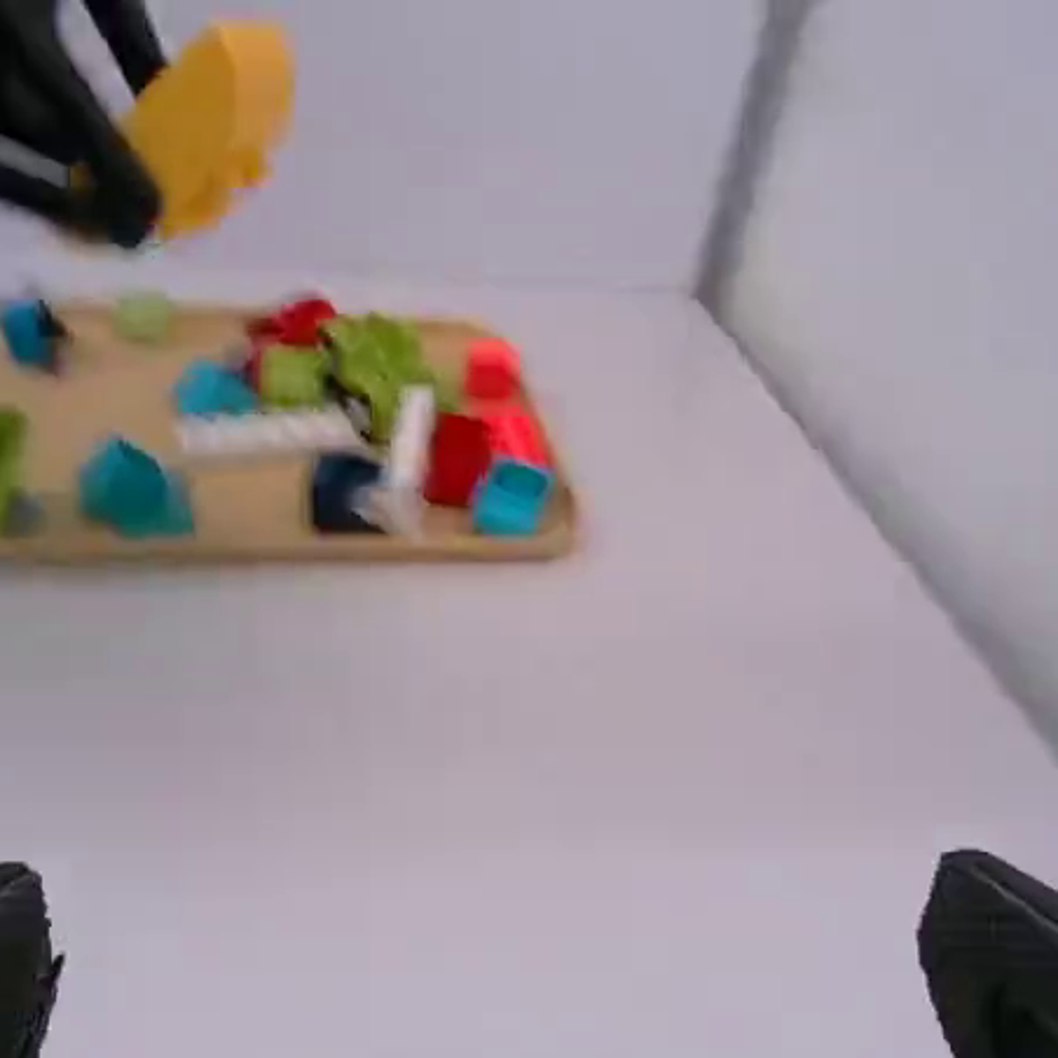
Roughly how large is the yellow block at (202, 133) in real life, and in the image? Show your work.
Actual span ≈ 4.2 cm
Edge pixels: (155, 181), (286, 50)
Span in pixels = √((286 − 155)² + (181 − 50)²) = 185 px
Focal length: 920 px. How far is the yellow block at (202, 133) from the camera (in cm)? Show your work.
Depth = focal length × actual span ÷ span in pixels = 920 × 4.2 ÷ 185 = 20.9 cm
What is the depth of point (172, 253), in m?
0.72
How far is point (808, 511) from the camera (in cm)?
55.5
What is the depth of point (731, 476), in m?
0.57
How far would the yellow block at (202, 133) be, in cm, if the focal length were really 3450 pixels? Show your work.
Depth = focal length × actual span ÷ span in pixels = 3450 × 4.2 ÷ 185 = 78.3 cm
